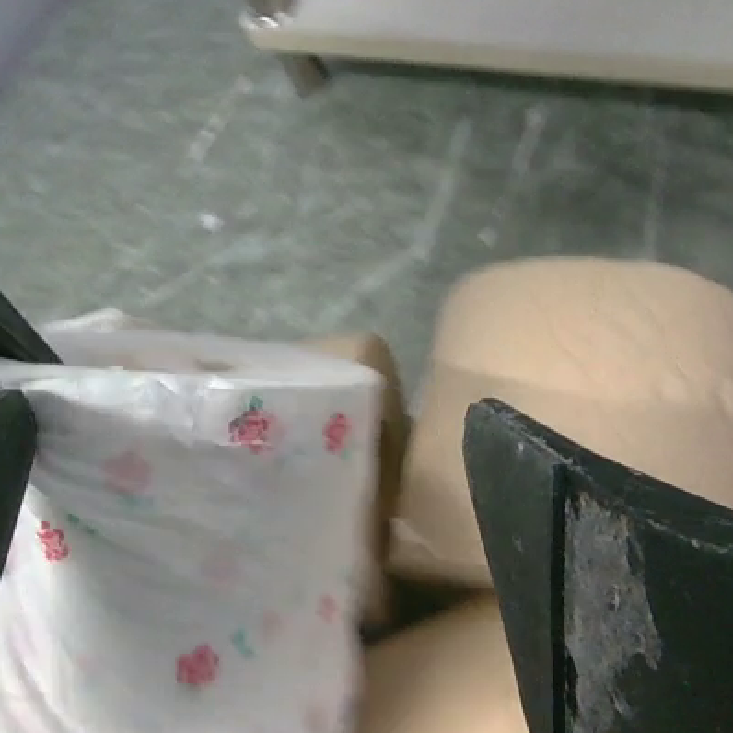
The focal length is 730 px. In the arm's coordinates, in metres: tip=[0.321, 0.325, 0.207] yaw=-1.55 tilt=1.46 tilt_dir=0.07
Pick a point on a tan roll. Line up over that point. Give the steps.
Tan roll: at (638, 358)
Where the gripper would land: (262, 406)
Error right in the image ≈ 0.081 m
Error up in the image ≈ 0.044 m
Image right, in the arm's axes = (cos(yaw), sin(yaw)) = (cos(-1.55), sin(-1.55)) = (0.021, -1.000)
Image up, in the arm's axes = (-sin(yaw), cos(yaw)) = (1.000, 0.021)
Move = error right × image right + error up × image up = 0.081 × (0.021, -1.000) + 0.044 × (1.000, 0.021) = (0.046, -0.080) m
Goal = tip + move = (0.321, 0.325) + (0.046, -0.080) = (0.367, 0.245) m
Distance to move = √(0.046² + (-0.080)²) = 0.092 m
Lined up before moving (within 0.02 m)? 0.092 ≥ 0.02, so no
